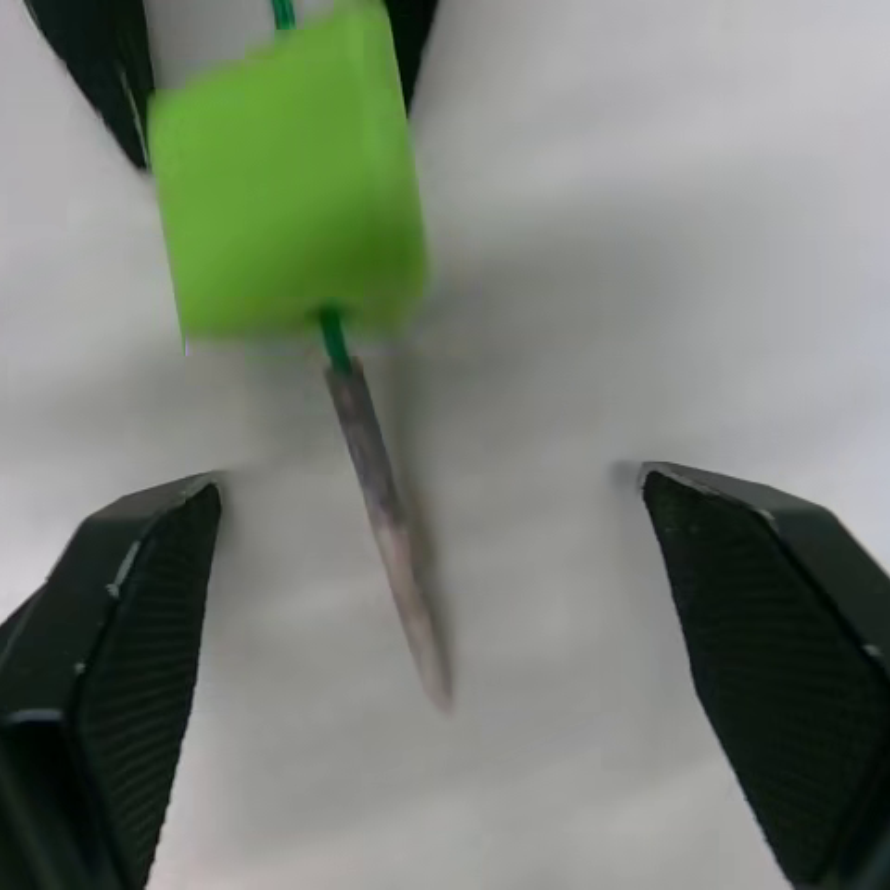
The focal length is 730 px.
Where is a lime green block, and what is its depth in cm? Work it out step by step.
Location: (282, 152)
Edges: (263, 52), (311, 326)
Apparent size = √((311 - 263)² + (326 - 52)²) = 278 px
True size ≈ 3.1 cm
Distance from the camera = focal length × true size / apparent size = 730 × 3.1 / 278 = 8.1 cm
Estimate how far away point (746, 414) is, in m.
0.112
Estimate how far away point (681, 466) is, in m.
0.105
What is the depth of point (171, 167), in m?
0.082
